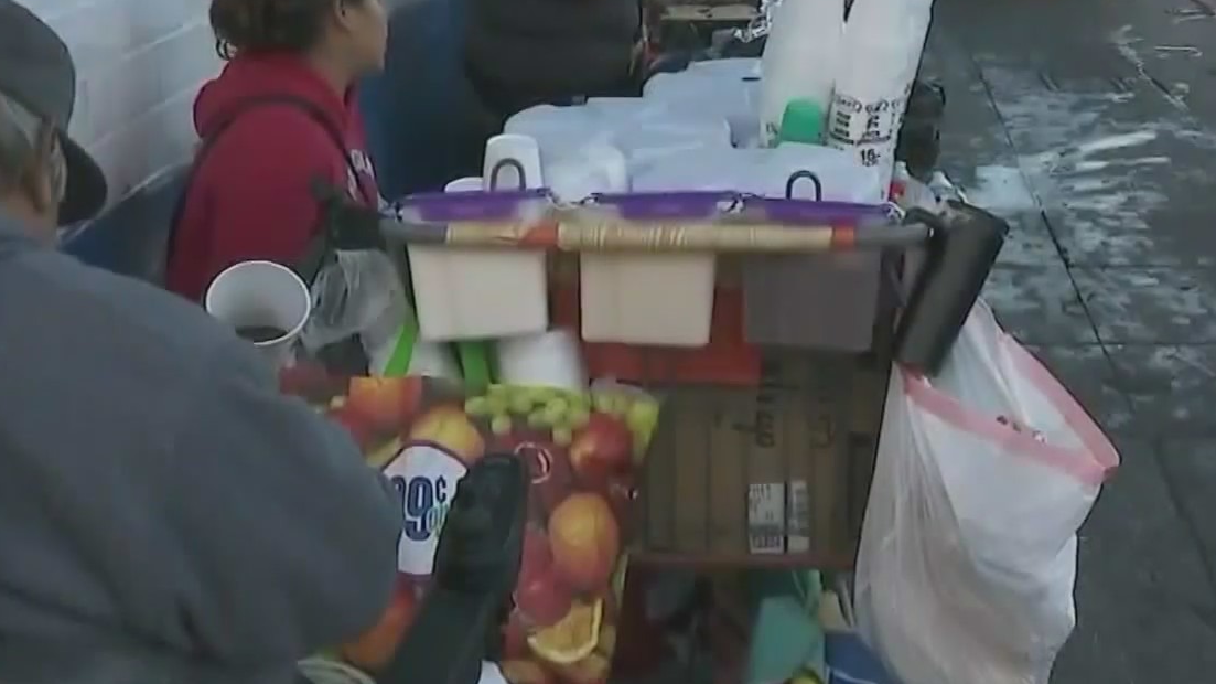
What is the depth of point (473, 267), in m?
3.00
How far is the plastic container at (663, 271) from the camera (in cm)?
298.8
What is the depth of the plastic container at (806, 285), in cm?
297.5
